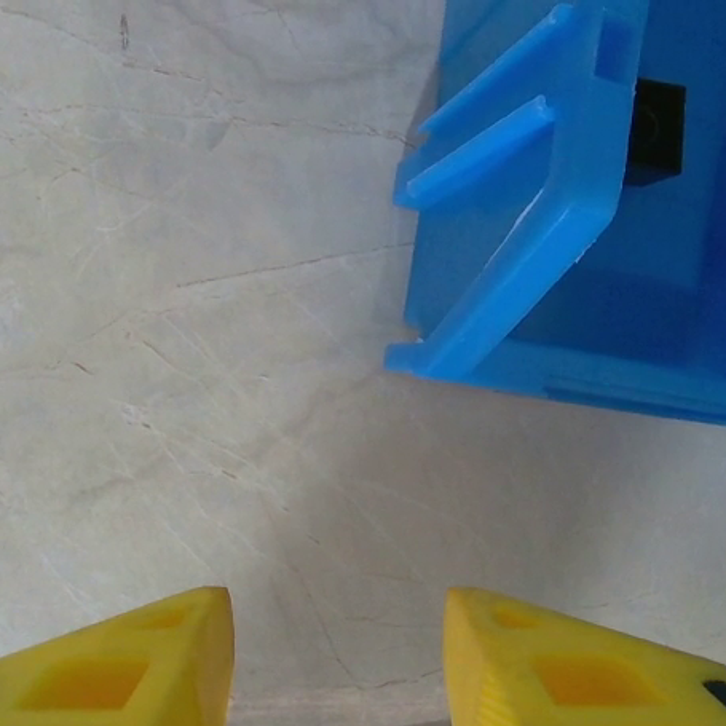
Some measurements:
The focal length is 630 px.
1. Would you say the translucent blue plastic bin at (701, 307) is left or right of the gripper?
a) left
b) right
b)
2. How far in the gripper's pointing direction does the translucent blue plastic bin lie beyond the fingertips?
a) 33.8 centimetres
b) 9.2 centimetres
c) 4.8 centimetres
d) 17.6 centimetres
d)
